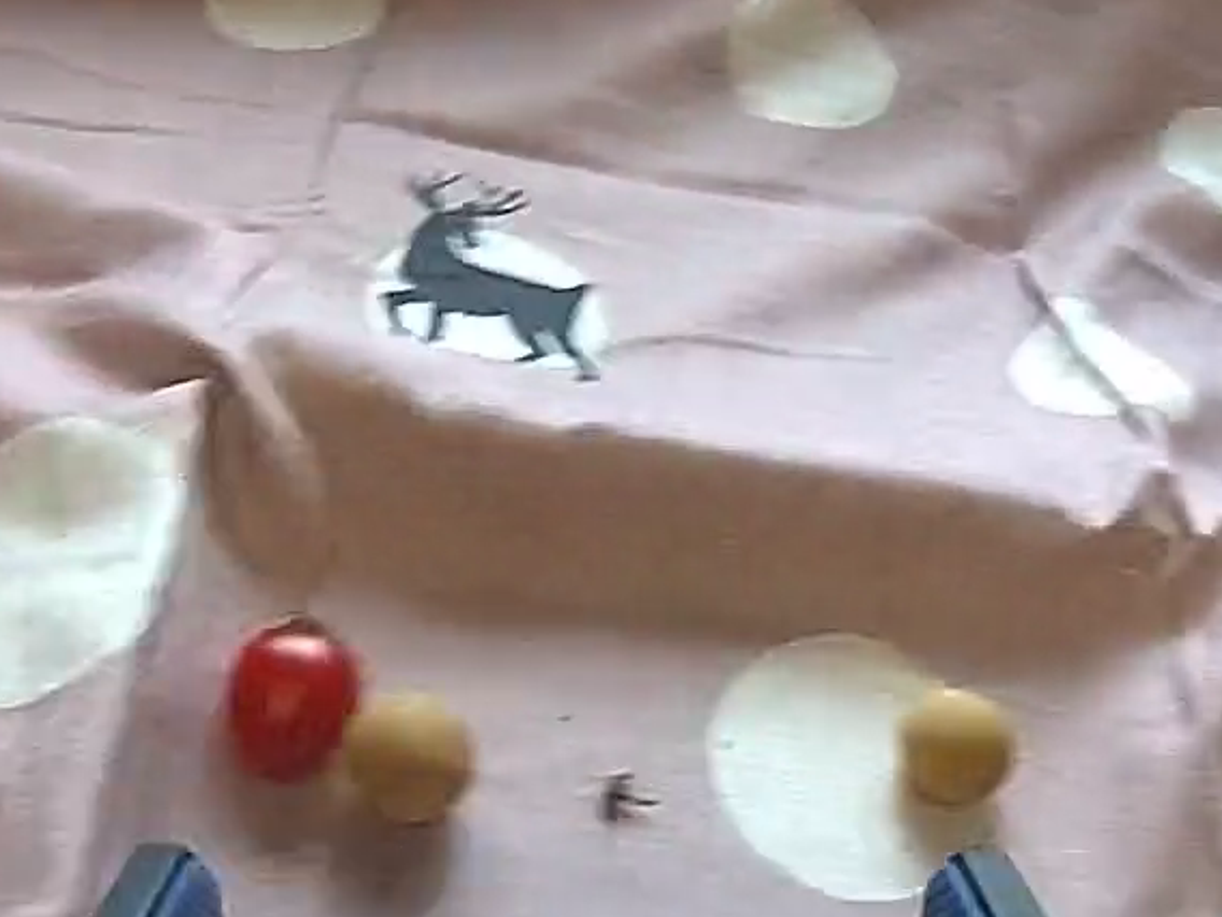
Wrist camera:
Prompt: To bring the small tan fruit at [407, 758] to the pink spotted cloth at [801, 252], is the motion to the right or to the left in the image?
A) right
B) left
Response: A

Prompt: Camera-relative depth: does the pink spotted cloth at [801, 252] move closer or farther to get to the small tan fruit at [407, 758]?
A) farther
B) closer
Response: B

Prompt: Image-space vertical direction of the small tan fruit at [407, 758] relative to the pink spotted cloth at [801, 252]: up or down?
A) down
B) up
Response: A

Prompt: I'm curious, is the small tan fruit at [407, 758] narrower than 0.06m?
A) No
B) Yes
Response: B

